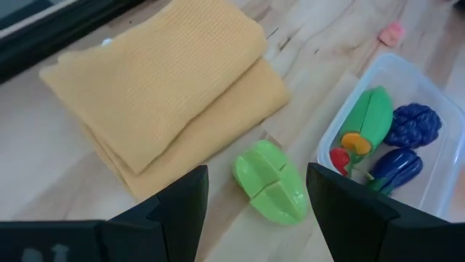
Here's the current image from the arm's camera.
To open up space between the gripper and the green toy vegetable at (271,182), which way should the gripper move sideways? left
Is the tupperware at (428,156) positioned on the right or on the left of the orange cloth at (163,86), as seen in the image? right
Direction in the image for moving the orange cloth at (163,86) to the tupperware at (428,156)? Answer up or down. down
